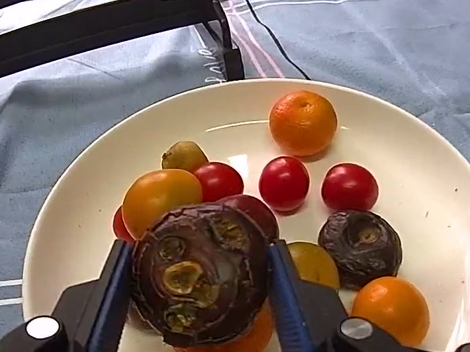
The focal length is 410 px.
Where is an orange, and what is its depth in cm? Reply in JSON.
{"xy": [303, 124], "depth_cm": 24.3}
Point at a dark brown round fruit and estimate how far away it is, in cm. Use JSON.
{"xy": [202, 280], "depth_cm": 10.3}
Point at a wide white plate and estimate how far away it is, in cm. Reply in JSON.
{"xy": [434, 153], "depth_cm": 22.2}
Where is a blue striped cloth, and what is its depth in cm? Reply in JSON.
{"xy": [369, 28], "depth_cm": 39.7}
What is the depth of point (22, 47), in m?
0.354
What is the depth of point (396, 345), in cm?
6.9
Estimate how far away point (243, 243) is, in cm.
10.8
